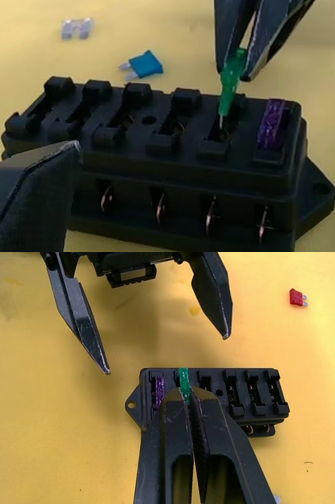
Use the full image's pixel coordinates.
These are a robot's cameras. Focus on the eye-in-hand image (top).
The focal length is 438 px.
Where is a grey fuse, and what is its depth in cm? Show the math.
Position in the image: (75, 27)
Edge pixels: (61, 28), (91, 28)
Size in the image = 91 - 61 = 30 px
Actual size ≈ 1.8 cm
Distance = focal length * actual size / size in the image = 438 * 1.8 / 30 = 26.3 cm
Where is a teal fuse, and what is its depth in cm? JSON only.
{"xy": [145, 62], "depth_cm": 22.2}
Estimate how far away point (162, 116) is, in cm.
14.1
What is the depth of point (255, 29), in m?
0.125
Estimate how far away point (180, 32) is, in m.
0.253
